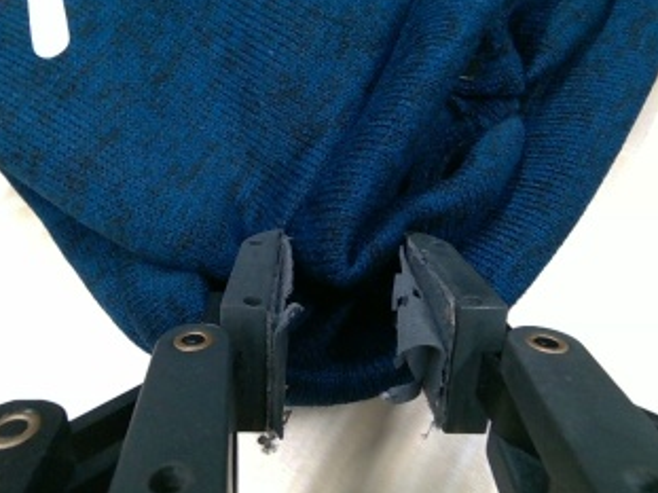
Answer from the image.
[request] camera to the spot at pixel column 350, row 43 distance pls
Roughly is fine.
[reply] 11 cm
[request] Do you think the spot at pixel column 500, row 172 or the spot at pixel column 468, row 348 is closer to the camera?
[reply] the spot at pixel column 468, row 348
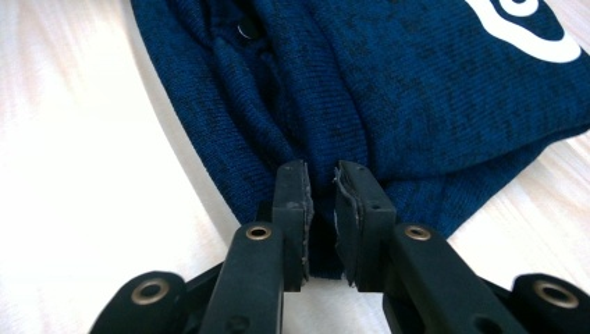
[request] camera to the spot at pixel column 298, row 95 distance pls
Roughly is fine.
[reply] 10 cm
